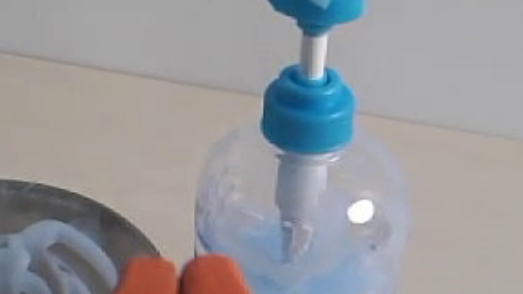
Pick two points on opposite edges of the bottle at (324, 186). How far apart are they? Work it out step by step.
Physical size ≈ 8.3 cm
Opposite edges: (199, 183), (404, 189)
Size in pixels = √((404 - 199)² + (189 - 183)²) = 205 px
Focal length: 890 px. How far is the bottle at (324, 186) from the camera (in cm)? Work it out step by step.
Depth = focal length × physical size / size in pixels = 890 × 8.3 / 205 = 36.0 cm
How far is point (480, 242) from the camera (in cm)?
58.0
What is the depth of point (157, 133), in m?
0.690
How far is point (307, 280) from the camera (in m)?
0.344
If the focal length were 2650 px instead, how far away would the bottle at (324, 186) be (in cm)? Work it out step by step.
Depth = focal length × physical size / size in pixels = 2650 × 8.3 / 205 = 107.3 cm
